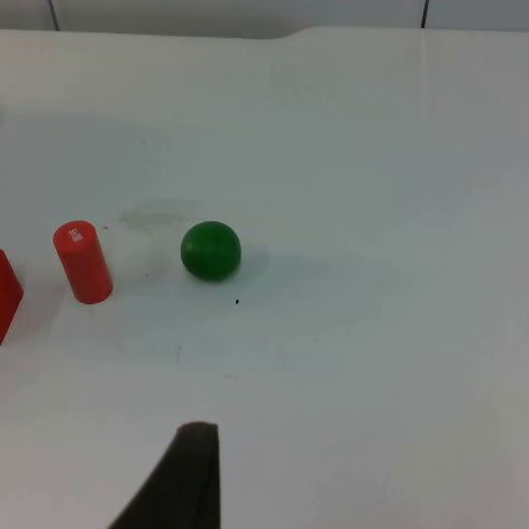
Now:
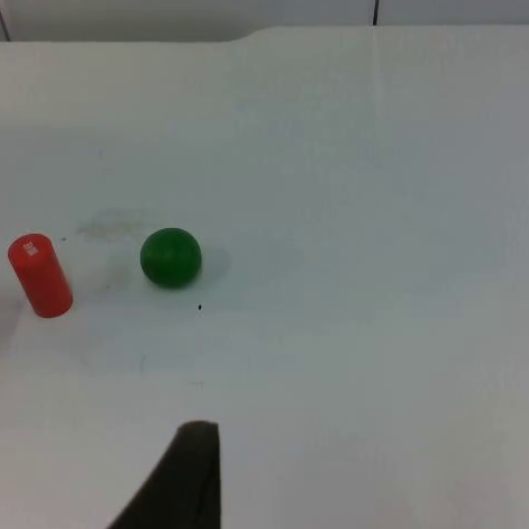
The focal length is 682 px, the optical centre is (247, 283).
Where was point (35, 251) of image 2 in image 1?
[79, 237]
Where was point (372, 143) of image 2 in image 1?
[415, 145]
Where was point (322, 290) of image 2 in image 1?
[360, 290]
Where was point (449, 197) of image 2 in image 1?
[492, 203]
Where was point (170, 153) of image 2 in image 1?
[212, 147]
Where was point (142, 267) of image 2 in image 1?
[182, 259]
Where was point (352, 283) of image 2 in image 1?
[389, 285]
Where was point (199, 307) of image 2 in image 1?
[236, 301]
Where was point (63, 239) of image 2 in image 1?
[105, 228]
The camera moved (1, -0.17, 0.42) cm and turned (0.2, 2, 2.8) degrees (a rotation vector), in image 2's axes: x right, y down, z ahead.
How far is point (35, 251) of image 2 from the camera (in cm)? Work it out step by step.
In image 1: (79, 237)
Lens distortion: small
Without the rotation = (79, 237) rotated by (-0.2, -2, -2.8) degrees = (52, 248)
Shift in x = 52 - 35 = 17 px
Pixels from centre = 52 - 247 = -195 px
Depth = (focal length · move right - pixels from centre · move ahead) / shift = (682 · 1 - (-195) · 0.42) / 17 = (682 - (-81.9)) / 17 = 763.9 / 17 = 44.9 cm
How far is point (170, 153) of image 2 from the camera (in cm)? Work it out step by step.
In image 1: (212, 147)
Lens distortion: small
Without the rotation = (212, 147) rotated by (-0.2, -2, -2.8) degrees = (182, 152)
Shift in x = 182 - 170 = 12 px
Pixels from centre = 182 - 247 = -65 px
Depth = (focal length · move right - pixels from centre · move ahead) / shift = (682 · 1 - (-65) · 0.42) / 12 = (682 - (-27.3)) / 12 = 709.3 / 12 = 59.1 cm
